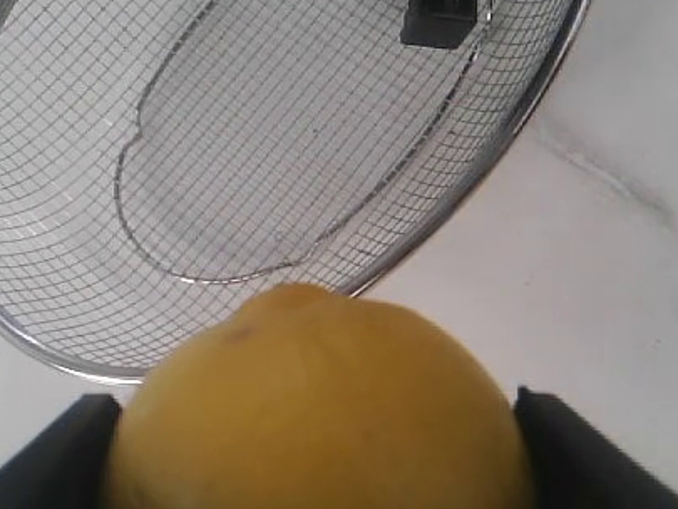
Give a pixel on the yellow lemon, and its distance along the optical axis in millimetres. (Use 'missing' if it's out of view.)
320,488, 88 millimeters
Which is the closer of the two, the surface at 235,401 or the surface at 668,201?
The surface at 235,401
